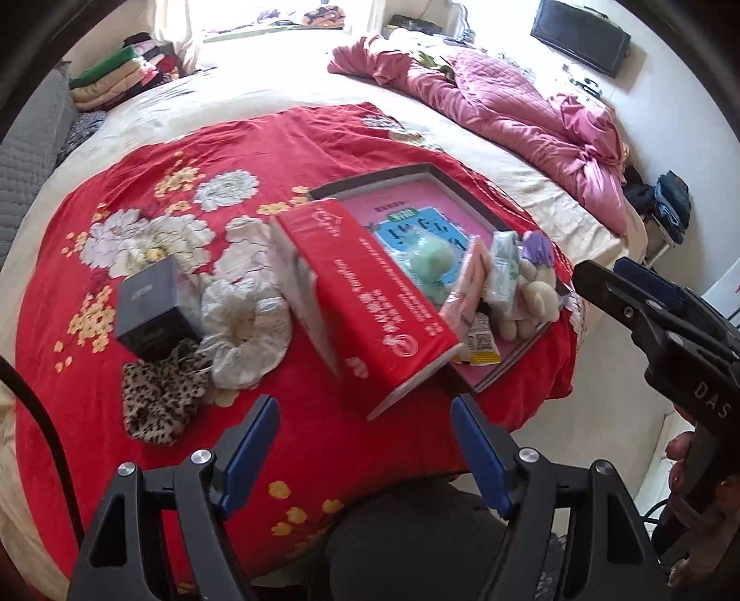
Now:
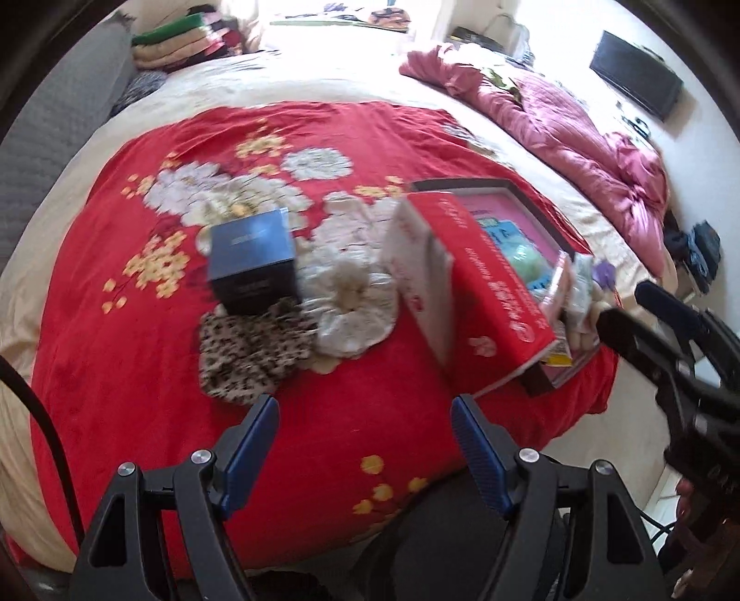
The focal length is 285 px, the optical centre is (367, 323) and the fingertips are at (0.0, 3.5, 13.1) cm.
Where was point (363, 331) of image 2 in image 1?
[256, 360]
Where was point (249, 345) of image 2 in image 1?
[160, 389]
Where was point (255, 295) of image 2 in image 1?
[157, 343]
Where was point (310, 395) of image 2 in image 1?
[215, 428]
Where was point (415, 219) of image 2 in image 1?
[283, 240]
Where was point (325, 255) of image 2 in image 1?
[216, 291]
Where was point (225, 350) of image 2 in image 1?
[140, 397]
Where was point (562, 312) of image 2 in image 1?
[481, 304]
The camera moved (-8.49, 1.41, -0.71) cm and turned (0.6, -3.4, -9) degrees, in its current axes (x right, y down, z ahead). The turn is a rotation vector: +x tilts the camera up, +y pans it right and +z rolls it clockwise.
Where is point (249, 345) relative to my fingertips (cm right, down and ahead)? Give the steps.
In image 1: (160, 389)
Lens distortion: too large to triangulate
Depth ≈ 21.6 cm
Right of the camera ≈ -9.5 cm
Down from the camera ≈ 1.8 cm
Offset = (right, down, depth) - fingertips = (-9.5, 1.8, 21.6) - (0.0, 3.5, 13.1) = (-9.5, -1.7, 8.5) cm
If I closed now, would that point be between the fingertips? no
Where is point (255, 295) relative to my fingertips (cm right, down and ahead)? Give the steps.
In image 1: (157, 343)
Lens distortion: too large to triangulate
Depth ≈ 22.5 cm
Right of the camera ≈ -9.4 cm
Down from the camera ≈ -2.3 cm
Offset = (right, down, depth) - fingertips = (-9.4, -2.3, 22.5) - (0.0, 3.5, 13.1) = (-9.4, -5.8, 9.4) cm
If I closed now, would that point be between the fingertips? no
